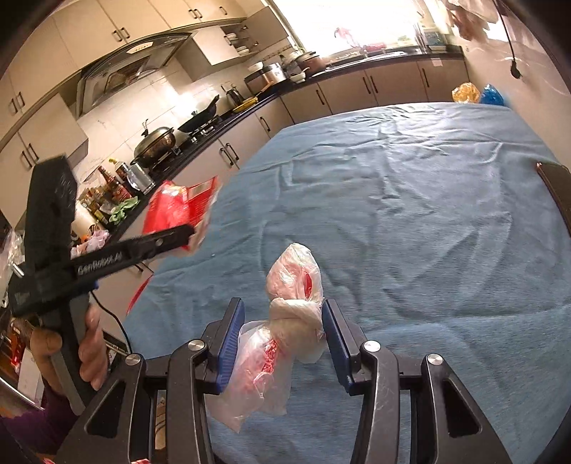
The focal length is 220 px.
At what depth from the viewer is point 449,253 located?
0.152m

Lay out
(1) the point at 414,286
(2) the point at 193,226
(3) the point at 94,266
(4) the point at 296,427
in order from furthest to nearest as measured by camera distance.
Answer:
(2) the point at 193,226
(1) the point at 414,286
(4) the point at 296,427
(3) the point at 94,266

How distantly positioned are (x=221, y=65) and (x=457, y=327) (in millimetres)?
2165

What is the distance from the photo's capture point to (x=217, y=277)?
28.0cm

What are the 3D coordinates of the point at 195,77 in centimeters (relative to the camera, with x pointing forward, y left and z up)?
(133.1, 73.0, 143.1)

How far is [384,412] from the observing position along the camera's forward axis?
42 millimetres

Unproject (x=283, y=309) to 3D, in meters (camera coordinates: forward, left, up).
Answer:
(0.110, -0.001, -0.032)

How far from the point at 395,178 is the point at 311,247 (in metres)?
0.146

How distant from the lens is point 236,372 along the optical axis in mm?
90

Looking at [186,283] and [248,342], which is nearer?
[248,342]

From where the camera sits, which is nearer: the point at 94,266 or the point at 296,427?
the point at 94,266

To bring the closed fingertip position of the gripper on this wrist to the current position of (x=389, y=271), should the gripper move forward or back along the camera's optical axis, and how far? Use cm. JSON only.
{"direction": "forward", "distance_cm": 4.4}

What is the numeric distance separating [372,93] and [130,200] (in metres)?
1.577

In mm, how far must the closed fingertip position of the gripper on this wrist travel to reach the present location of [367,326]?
73

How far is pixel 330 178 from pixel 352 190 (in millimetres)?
56

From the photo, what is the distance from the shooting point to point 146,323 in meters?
0.289

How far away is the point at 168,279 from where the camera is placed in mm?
336

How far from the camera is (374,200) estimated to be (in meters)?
0.239

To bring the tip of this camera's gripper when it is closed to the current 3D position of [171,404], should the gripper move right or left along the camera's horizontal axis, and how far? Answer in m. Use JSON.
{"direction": "left", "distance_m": 0.032}

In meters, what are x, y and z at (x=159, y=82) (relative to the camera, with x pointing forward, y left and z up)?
(1.157, 0.961, 1.288)

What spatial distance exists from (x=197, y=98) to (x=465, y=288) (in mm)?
2047

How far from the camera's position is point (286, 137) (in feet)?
1.822

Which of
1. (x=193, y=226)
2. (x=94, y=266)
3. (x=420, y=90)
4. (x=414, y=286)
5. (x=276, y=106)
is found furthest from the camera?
(x=276, y=106)

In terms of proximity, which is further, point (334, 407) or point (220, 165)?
point (220, 165)

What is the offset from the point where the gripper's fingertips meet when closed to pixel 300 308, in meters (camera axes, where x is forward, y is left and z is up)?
(-0.021, -0.009, 0.005)

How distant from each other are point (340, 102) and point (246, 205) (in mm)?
1390

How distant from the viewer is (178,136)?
4.402ft
